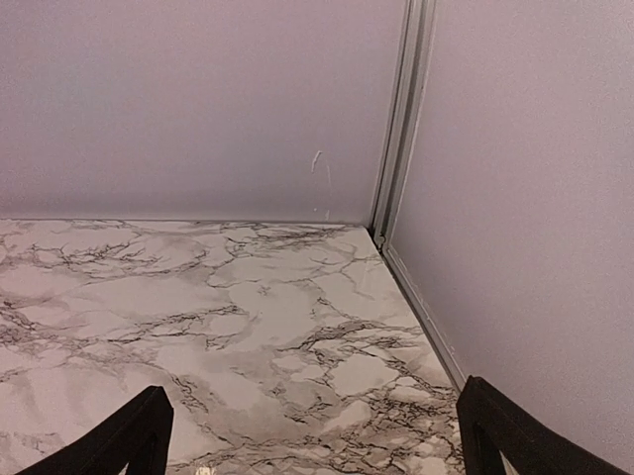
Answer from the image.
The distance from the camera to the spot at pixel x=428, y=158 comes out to forty-one centimetres.
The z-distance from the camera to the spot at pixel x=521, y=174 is twenty-five centimetres.
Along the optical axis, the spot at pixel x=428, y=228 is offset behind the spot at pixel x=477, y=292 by ten centimetres.
